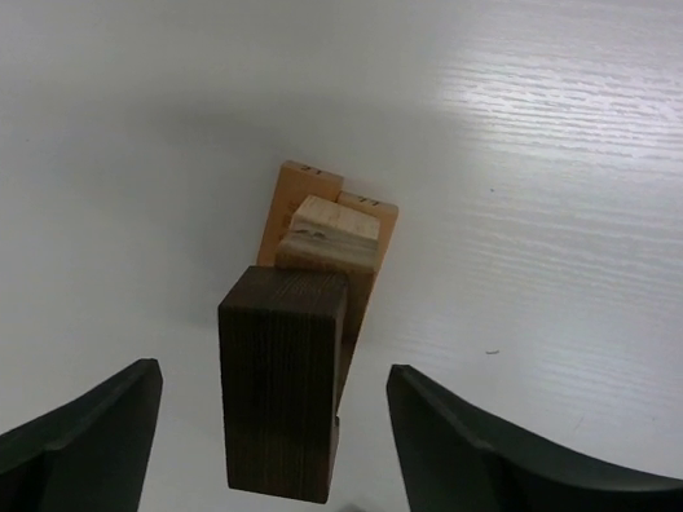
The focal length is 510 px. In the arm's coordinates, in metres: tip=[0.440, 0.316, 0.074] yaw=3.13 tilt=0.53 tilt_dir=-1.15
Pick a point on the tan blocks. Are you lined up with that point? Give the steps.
Tan blocks: pixel (329, 234)
Spot straight below the gripper: (270, 372)
Error right in the picture ≈ 0.012 m
Error up in the picture ≈ 0.033 m
Picture right, in the arm's axes = (cos(yaw), sin(yaw)) = (cos(3.13), sin(3.13)) = (-1.000, 0.012)
Picture up, in the arm's axes = (-sin(yaw), cos(yaw)) = (-0.012, -1.000)
Move = error right × picture right + error up × picture up = 0.012 × (-1.000, 0.012) + 0.033 × (-0.012, -1.000) = (-0.012, -0.033) m
New position = tip + move = (0.440, 0.316) + (-0.012, -0.033) = (0.428, 0.283) m
Length of the move = √((-0.012)² + (-0.033)²) = 0.035 m
Lined up (within 0.02 m)? 0.035 ≥ 0.02, so no
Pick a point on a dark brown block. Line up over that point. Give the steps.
Dark brown block: pixel (282, 376)
Spot straight below the gripper: (270, 372)
Error right in the picture ≈ 0.008 m
Error up in the picture ≈ 0.009 m
Picture right, in the arm's axes = (cos(yaw), sin(yaw)) = (cos(3.13), sin(3.13)) = (-1.000, 0.012)
Picture up, in the arm's axes = (-sin(yaw), cos(yaw)) = (-0.012, -1.000)
Move = error right × picture right + error up × picture up = 0.008 × (-1.000, 0.012) + 0.009 × (-0.012, -1.000) = (-0.008, -0.009) m
New position = tip + move = (0.440, 0.316) + (-0.008, -0.009) = (0.432, 0.307) m
Length of the move = √((-0.008)² + (-0.009)²) = 0.012 m
Already lined up (within 0.02 m)? 0.012 < 0.02, so yes
